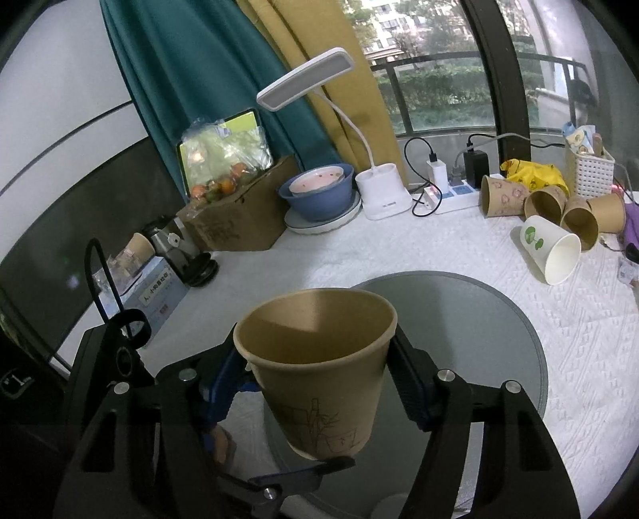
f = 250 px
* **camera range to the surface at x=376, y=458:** 166 mm
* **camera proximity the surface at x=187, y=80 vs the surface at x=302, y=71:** The surface at x=302, y=71
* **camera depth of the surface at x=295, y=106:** 444 mm
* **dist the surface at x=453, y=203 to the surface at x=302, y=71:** 340 mm
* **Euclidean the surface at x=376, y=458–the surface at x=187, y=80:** 855 mm
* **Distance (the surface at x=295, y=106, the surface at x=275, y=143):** 154 mm
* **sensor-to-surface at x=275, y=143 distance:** 584 mm
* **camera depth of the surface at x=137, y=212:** 488 mm
